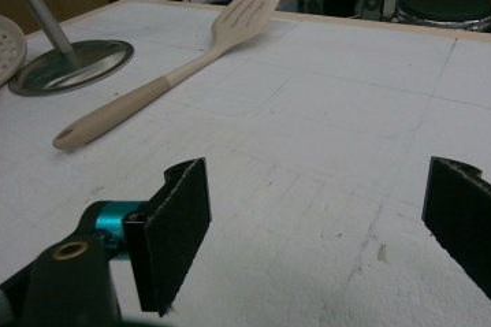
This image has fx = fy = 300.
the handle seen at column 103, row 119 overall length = 0.12 metres
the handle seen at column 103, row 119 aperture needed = 0.02 metres
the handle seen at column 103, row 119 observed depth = 0.26 metres
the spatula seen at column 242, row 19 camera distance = 0.36 metres
